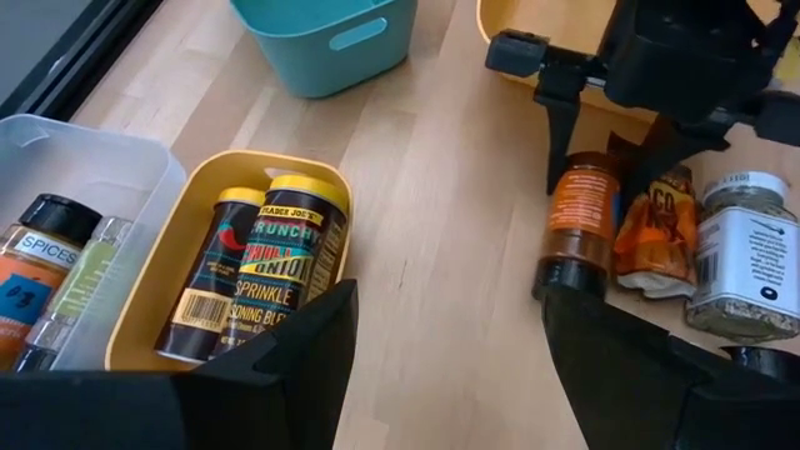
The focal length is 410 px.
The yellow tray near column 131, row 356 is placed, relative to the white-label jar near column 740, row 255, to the left in this shot.
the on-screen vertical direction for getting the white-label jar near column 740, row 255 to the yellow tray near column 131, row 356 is down
